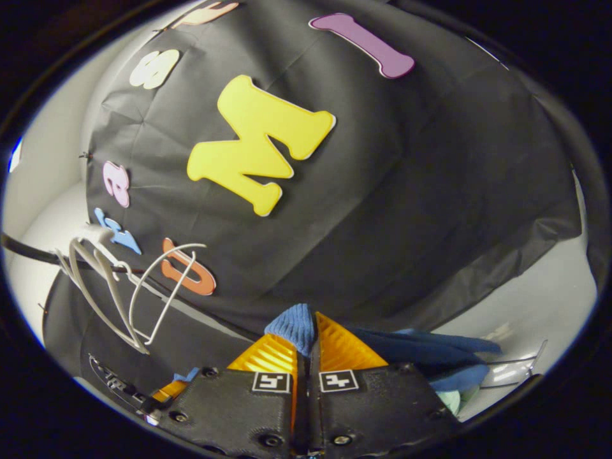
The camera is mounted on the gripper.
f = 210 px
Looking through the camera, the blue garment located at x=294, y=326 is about 0.106 metres away.
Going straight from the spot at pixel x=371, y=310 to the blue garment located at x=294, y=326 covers 0.759 metres.
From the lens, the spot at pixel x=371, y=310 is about 0.743 metres away.
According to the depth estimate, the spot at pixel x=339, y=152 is 0.421 metres from the camera.
